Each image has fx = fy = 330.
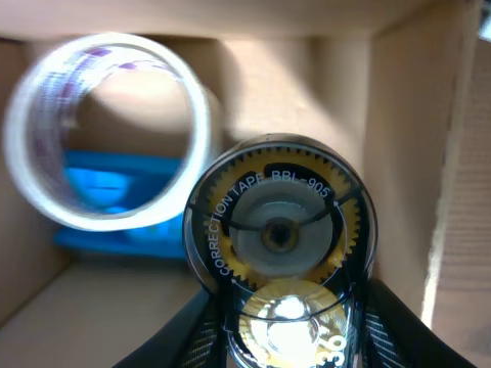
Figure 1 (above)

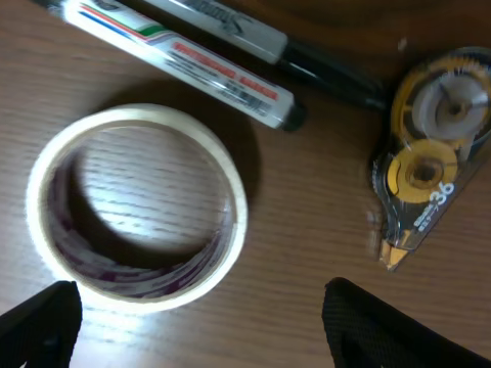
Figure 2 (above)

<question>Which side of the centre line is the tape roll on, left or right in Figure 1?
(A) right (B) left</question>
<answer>B</answer>
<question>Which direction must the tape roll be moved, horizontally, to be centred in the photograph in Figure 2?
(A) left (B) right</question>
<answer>B</answer>
